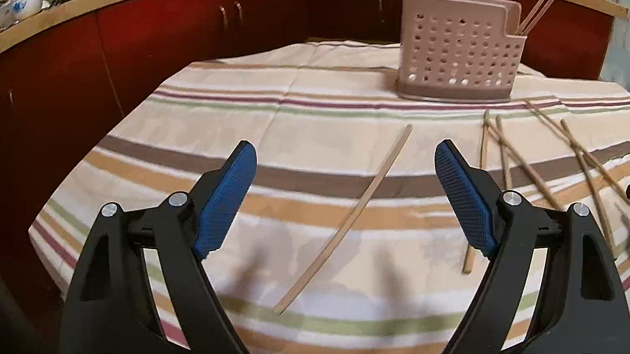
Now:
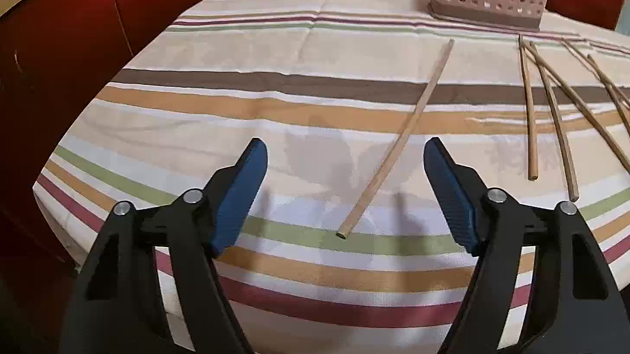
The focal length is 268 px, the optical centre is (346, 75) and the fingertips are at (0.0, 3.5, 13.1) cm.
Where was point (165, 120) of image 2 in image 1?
[141, 194]
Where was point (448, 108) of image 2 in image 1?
[391, 202]
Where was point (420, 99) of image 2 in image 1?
[364, 193]
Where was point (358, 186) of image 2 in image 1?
[295, 273]
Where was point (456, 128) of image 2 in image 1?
[395, 223]
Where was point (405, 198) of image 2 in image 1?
[335, 287]
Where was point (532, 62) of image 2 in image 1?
[495, 141]
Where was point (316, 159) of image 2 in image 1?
[261, 247]
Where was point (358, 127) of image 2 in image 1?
[302, 220]
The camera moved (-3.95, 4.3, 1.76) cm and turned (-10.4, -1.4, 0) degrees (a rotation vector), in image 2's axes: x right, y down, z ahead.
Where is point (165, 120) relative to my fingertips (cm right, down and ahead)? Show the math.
Match in image 1: (141, 194)
Lens distortion: too large to triangulate
Depth ~ 19.1 cm
Right of the camera ~ -15.7 cm
Down from the camera ~ 3.9 cm
Offset = (right, down, depth) - fingertips = (-15.7, 3.9, 19.1) - (0.0, 3.5, 13.1) = (-15.7, 0.4, 6.0) cm
Between the fingers? no
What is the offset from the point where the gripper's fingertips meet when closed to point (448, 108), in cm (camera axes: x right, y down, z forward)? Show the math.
Match in image 1: (391, 202)
Lens distortion: large, but it mostly cancels out here
Without the rotation = (391, 202) rotated by (10.4, 1.4, 0) degrees = (395, 147)
Disparity in x = 395 - 448 = -53 px
Pixels from centre = 395 - 346 = 49 px
Depth = (focal length * move right - pixels from centre * move ahead) / disparity = (268 * (-3.95) - 49 * 1.76) / (-53) = (-1058.6 - 86.24) / (-53) = -1144.84 / (-53) = 21.6 cm
Right of the camera ~ 8.7 cm
Down from the camera ~ 2.8 cm
Offset = (right, down, depth) - fingertips = (8.7, 2.8, 21.6) - (0.0, 3.5, 13.1) = (8.7, -0.7, 8.5) cm
Between the fingers? no
